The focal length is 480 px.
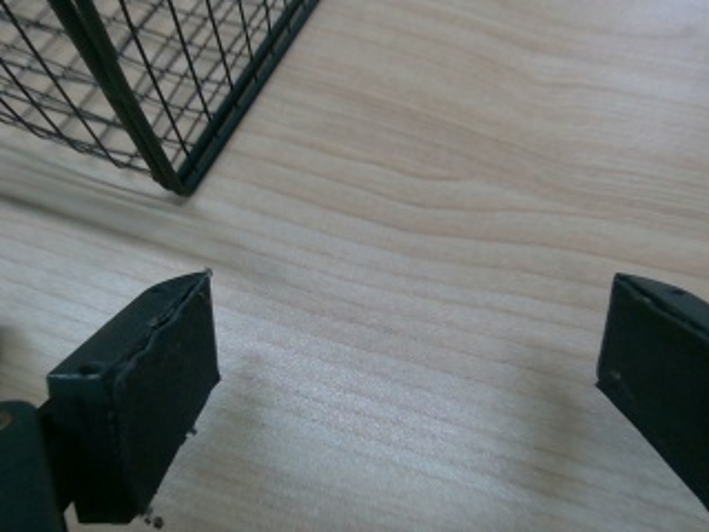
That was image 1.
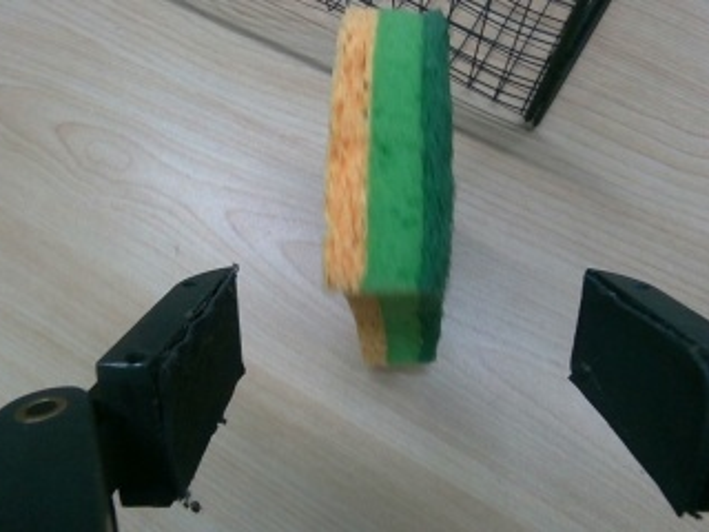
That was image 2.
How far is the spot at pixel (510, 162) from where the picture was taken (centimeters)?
20.4
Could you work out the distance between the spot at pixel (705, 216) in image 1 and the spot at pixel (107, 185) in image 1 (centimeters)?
16.9
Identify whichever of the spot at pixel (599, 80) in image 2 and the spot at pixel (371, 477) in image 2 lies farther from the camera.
spot at pixel (599, 80) in image 2
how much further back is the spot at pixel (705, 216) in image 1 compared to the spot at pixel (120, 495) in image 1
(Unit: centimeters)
6.9
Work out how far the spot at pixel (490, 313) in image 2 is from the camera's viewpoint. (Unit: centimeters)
18.7
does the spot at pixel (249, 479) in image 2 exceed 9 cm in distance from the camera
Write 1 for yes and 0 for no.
1
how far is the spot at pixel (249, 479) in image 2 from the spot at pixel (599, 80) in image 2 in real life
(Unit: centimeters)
22.2
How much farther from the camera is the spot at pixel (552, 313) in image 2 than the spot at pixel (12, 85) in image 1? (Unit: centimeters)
2.8
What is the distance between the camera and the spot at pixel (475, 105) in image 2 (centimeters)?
21.4
